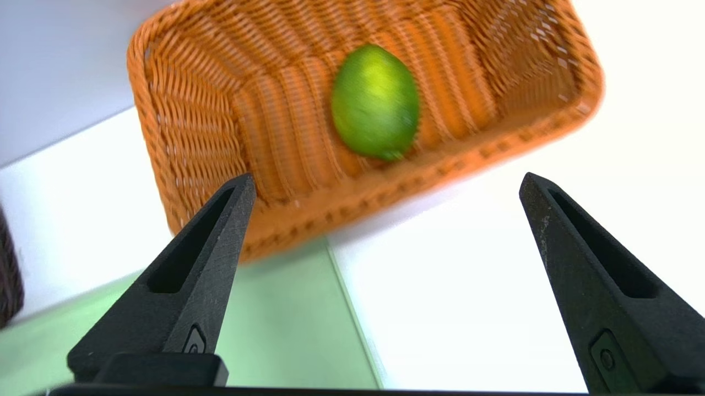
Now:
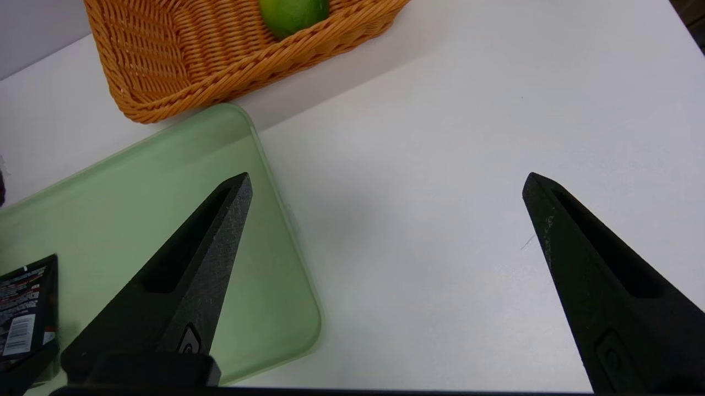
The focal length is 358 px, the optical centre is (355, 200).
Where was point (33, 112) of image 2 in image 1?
[57, 200]
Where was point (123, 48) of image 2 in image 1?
[181, 159]
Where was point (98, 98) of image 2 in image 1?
[135, 188]
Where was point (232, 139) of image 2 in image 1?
[303, 256]
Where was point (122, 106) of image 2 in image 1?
hidden
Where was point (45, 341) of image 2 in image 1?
out of view
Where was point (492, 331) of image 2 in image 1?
out of view
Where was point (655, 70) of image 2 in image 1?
out of view
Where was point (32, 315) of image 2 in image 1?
out of view
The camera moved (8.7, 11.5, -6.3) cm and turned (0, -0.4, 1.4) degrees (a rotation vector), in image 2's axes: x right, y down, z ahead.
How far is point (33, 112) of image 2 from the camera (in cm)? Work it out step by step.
Match in image 1: (57, 200)
Lens distortion: small
Corrected for the turn = (57, 200) rotated by (0, 0.4, -1.4) degrees = (61, 207)
Parallax in y = 207 - 112 = 95 px
Pixels from centre = 207 - 200 = 7 px
Depth = (focal length * move down - pixels from centre * move ahead) / parallax = (358 * 11.5 - 7 * (-6.3)) / 95 = (4117 - (-44.1)) / 95 = 4161.1 / 95 = 43.8 cm
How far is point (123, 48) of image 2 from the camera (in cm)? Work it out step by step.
Match in image 1: (181, 159)
Lens distortion: small
Corrected for the turn = (181, 159) rotated by (0, 0.4, -1.4) degrees = (183, 163)
Parallax in y = 163 - 48 = 115 px
Pixels from centre = 163 - 200 = -37 px
Depth = (focal length * move down - pixels from centre * move ahead) / parallax = (358 * 11.5 - (-37) * (-6.3)) / 115 = (4117 - 233.1) / 115 = 3883.9 / 115 = 33.8 cm
